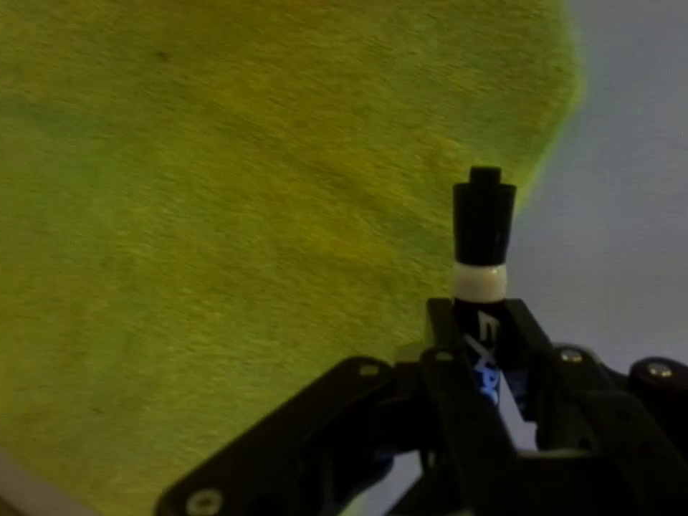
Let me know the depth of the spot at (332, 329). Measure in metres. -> around 0.225 metres
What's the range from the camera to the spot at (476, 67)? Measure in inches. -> around 7.6 inches
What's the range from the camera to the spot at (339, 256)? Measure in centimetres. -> around 21.9 centimetres
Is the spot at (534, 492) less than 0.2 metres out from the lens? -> yes
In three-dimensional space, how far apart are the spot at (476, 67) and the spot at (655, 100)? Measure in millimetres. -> around 66 millimetres
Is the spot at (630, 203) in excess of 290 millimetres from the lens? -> no
